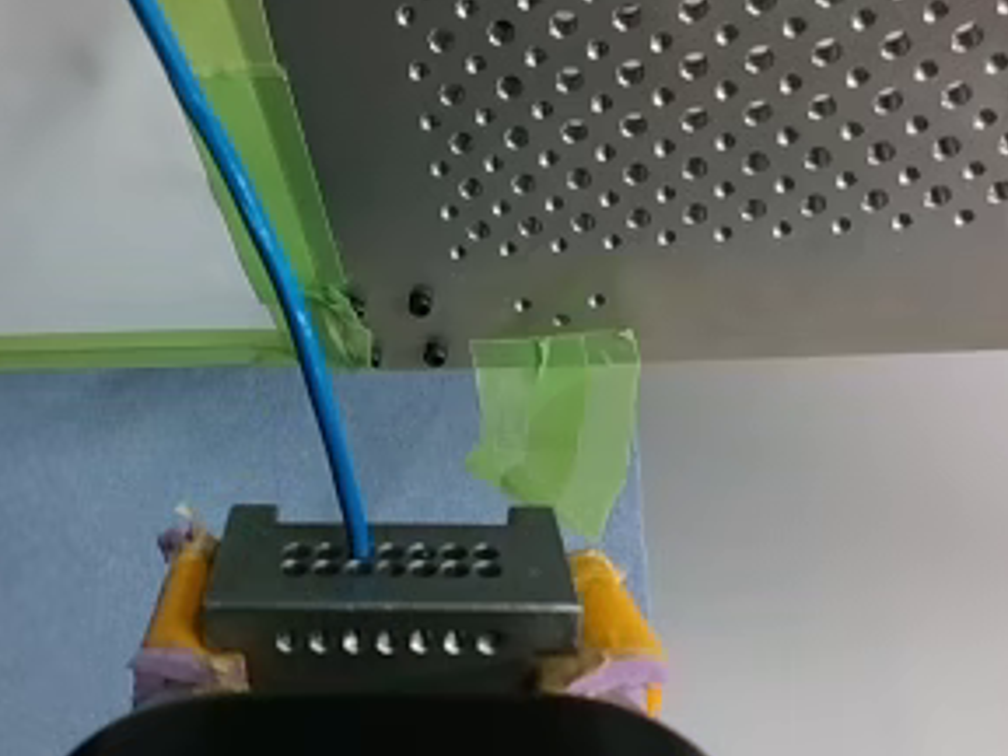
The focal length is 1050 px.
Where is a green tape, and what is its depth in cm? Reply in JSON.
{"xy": [558, 383], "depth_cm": 46.8}
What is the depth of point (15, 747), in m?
0.723
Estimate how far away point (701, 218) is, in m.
0.391
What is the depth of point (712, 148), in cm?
36.6
